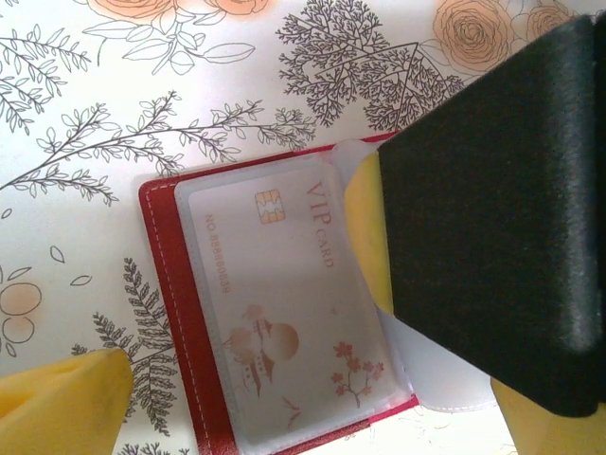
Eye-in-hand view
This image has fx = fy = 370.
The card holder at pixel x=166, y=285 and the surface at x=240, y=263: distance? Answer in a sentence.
The segment joining the card holder at pixel x=166, y=285 and the surface at x=240, y=263 has a length of 2.7 cm.
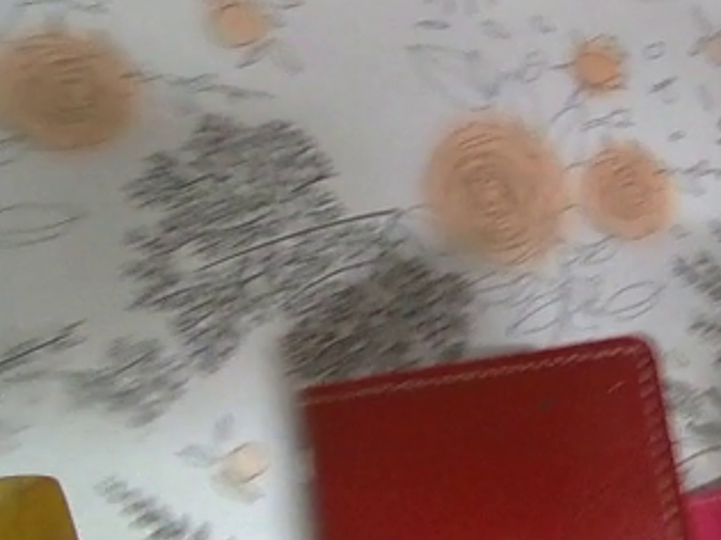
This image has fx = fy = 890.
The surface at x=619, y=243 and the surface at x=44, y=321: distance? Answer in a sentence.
The segment joining the surface at x=619, y=243 and the surface at x=44, y=321 has a length of 14.4 cm.
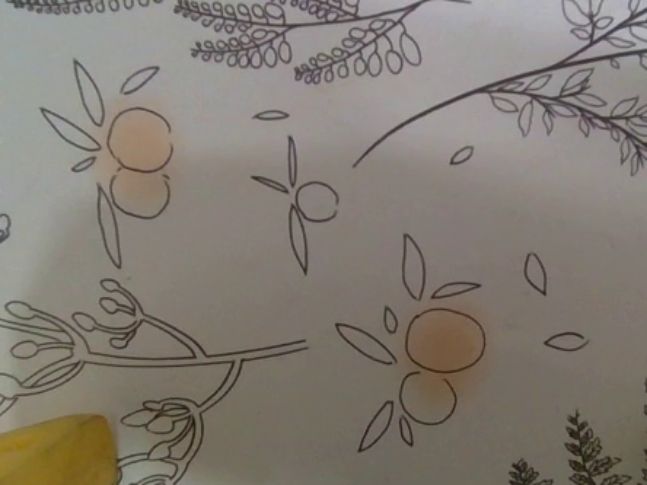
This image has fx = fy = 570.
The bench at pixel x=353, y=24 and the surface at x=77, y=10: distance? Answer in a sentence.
The segment joining the bench at pixel x=353, y=24 and the surface at x=77, y=10 has a length of 4.3 cm.
